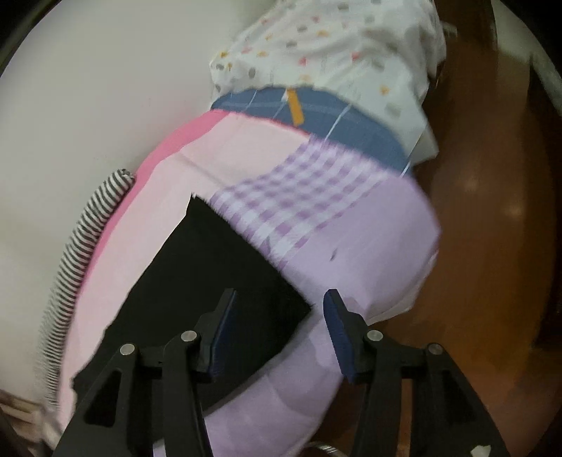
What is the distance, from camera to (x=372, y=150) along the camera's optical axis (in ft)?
0.852

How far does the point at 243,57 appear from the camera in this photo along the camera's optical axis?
427mm

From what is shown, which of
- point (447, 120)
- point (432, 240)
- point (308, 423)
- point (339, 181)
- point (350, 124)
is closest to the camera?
point (308, 423)

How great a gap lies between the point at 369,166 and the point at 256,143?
185 millimetres

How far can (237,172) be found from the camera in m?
0.299

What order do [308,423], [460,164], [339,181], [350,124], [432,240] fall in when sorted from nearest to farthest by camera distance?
[308,423] < [432,240] < [339,181] < [350,124] < [460,164]

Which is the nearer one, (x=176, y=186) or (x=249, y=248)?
(x=249, y=248)

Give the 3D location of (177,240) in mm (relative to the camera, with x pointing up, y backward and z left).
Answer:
(-3, -229, 119)

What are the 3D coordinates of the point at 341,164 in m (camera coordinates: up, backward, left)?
(0.095, -0.262, -0.079)

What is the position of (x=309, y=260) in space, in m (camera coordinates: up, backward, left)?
(-0.017, -0.164, -0.022)

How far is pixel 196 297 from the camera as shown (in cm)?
18.7

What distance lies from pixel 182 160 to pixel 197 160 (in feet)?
0.123

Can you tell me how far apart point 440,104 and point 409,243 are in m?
1.247

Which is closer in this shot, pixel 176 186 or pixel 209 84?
pixel 176 186

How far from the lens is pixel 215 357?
0.069 metres

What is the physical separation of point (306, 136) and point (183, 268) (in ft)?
0.844

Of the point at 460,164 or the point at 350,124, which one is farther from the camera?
the point at 460,164

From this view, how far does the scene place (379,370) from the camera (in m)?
0.056

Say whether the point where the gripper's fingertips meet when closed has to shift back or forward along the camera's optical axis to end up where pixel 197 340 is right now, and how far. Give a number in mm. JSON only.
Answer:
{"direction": "back", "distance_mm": 57}

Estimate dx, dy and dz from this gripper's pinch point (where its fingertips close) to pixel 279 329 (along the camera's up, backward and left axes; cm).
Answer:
(-2.9, -1.6, 0.2)

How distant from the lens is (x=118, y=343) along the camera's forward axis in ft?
0.659

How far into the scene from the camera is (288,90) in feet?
1.169

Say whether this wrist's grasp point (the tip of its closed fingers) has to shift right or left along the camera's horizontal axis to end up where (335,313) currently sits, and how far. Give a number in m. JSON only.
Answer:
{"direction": "right", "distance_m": 0.025}

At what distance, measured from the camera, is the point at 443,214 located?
0.621 meters

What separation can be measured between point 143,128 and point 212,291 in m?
0.580

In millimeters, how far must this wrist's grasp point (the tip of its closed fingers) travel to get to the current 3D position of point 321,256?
50

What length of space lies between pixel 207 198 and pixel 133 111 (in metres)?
0.479
